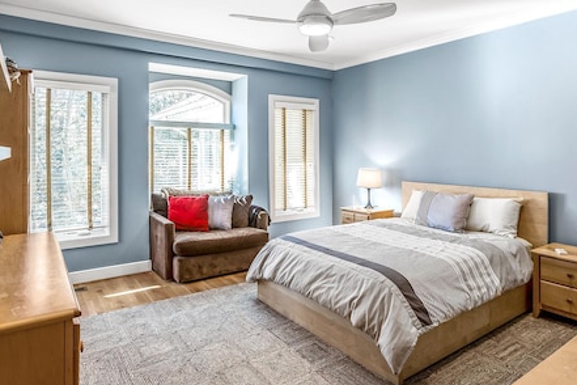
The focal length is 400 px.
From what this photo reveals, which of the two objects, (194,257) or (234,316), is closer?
(234,316)

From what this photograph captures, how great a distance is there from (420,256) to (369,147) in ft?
9.21

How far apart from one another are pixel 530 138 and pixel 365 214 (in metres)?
2.03

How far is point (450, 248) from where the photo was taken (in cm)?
306

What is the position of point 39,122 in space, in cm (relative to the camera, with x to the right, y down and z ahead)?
(-247, -71, 408)

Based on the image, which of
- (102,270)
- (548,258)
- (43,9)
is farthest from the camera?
(102,270)

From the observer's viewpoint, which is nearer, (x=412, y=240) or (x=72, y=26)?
(x=412, y=240)

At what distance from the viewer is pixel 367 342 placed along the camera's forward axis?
2524 mm

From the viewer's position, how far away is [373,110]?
534 centimetres

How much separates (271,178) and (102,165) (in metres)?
2.12

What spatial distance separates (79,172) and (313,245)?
107 inches

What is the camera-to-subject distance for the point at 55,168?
422 cm

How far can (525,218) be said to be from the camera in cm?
370

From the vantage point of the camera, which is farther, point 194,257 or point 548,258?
point 194,257

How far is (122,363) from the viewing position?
2.78 meters

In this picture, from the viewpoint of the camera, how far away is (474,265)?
2.85 m

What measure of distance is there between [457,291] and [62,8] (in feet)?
13.7

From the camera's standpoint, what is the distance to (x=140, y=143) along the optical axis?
4.61 m

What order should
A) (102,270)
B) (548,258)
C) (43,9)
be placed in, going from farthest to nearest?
(102,270)
(43,9)
(548,258)

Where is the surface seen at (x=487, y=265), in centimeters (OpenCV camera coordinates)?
(151, 55, 294)

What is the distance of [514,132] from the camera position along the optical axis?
12.5 feet

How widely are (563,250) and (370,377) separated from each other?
2051 mm

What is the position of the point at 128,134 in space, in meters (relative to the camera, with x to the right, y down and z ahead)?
(-1.78, -0.66, 4.53)
